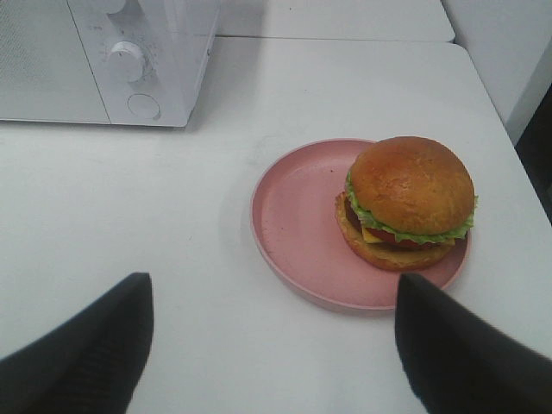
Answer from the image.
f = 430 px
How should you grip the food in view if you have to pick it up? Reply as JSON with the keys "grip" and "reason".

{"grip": "gentle, from opposite sides, kept level", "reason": "it is a stack of layers that could be crushed or slide apart"}

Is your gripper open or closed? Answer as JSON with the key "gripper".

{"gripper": "open"}

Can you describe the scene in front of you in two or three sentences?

A burger with lettuce, a red layer and a yellow layer sits on a pink plate on a white surface. Behind it at the upper left is a grey panel with round knobs. Two dark gripper fingers reach in from the bottom corners.

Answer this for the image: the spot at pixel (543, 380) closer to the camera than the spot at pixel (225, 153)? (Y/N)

Y

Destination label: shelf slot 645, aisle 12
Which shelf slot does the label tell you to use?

The label says to use shelf slot 645.

